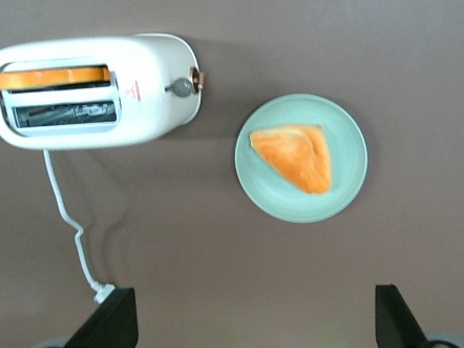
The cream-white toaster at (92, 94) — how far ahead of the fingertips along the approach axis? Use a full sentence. The approach depth from the fingertips to the cream-white toaster at (92, 94) is about 32.0 centimetres.
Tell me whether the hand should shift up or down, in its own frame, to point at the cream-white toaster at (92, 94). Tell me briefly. Move up.
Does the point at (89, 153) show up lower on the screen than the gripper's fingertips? No.
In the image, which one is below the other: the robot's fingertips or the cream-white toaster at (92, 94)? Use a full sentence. The robot's fingertips appear below the cream-white toaster at (92, 94) in the image.
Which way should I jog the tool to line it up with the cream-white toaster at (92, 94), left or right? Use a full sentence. With respect to the fingers, the cream-white toaster at (92, 94) is located on the left.
